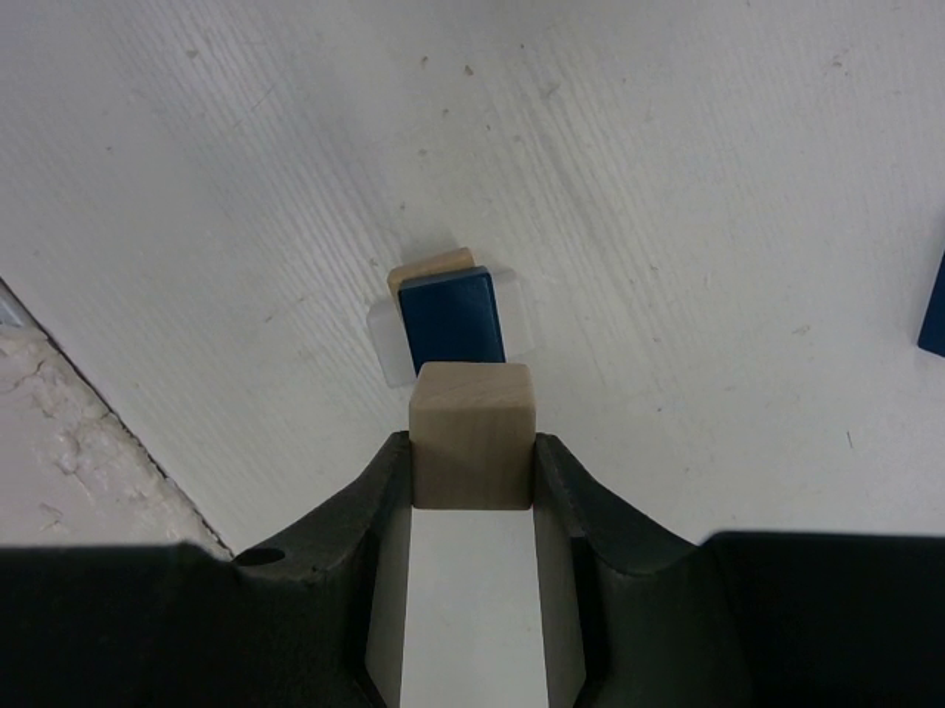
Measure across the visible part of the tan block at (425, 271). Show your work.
Real size ≈ 3.0 cm
Edge pixels: (388, 288), (470, 251)
Size in the image = √((470 - 388)² + (288 - 251)²) = 90 px
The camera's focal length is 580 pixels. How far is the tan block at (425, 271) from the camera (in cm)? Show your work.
Distance from the camera = focal length · real size / size in the image = 580 · 3.0 / 90 = 19.3 cm
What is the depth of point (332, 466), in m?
0.243
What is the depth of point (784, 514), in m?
0.270
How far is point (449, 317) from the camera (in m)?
0.181
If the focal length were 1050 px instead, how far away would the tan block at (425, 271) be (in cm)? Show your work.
Distance from the camera = focal length · real size / size in the image = 1050 · 3.0 / 90 = 35.0 cm
